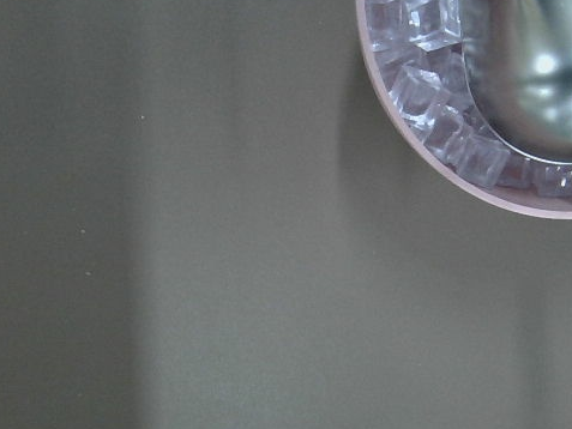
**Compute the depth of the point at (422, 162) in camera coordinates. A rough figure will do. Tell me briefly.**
Estimated at 33cm.

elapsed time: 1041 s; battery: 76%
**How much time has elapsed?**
The elapsed time is 1041 s.

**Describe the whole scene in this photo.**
A round container with a pale pink rim sits in the upper right corner, partly cut off by the edge of the photo. It holds clear cubes that look like ice, along with a shiny, rounded metallic object. The rest of the view is a plain grey-brown surface with soft shadows and a few tiny specks.

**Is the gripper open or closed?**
Can't tell; no gripper is clearly visible.

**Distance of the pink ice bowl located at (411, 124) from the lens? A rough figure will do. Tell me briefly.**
The camera is 27cm from the pink ice bowl located at (411, 124).

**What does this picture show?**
It shows part of a pink-rimmed container of clear, ice-like cubes around a shiny metallic object, on a plain grey-brown surface.

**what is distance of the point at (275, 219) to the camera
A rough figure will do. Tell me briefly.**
33cm from the camera.

